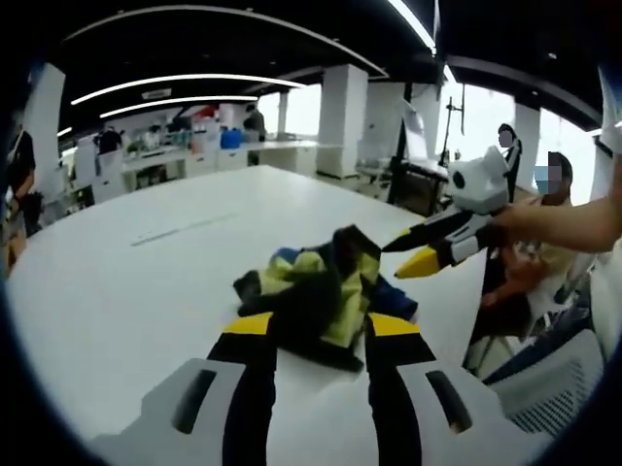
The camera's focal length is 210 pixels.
Q: Okay, the spot at (428, 125) versus the spot at (280, 395): which one's closer to the camera?
A: spot at (280, 395)
Q: Which of the two, the spot at (287, 201) or the spot at (151, 162), is further from the camera?
A: spot at (151, 162)
Q: From this vantage point, how far off is the spot at (457, 314), in cm? Just the number.
A: 24.5
